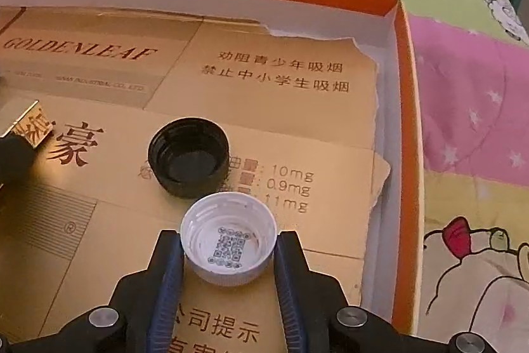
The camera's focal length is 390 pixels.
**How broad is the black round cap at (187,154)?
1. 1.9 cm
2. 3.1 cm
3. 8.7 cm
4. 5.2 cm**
2. 3.1 cm

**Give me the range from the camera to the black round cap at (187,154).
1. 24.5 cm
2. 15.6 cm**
2. 15.6 cm

